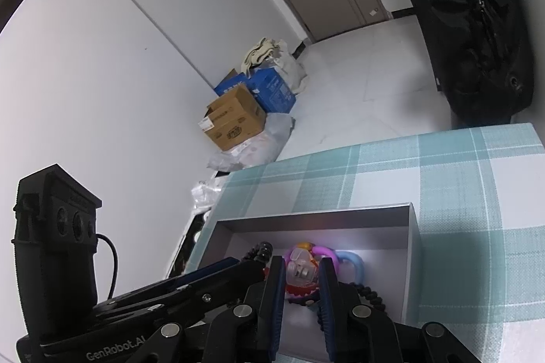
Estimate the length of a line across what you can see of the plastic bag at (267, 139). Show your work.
True span ≈ 43.8 cm
Opposite edges: (225, 171), (294, 120)
Span in the image = sqrt((294 - 225)^2 + (171 - 120)^2) = 86 px
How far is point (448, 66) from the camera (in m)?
0.294
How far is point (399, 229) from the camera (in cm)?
15.7
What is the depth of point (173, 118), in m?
1.010
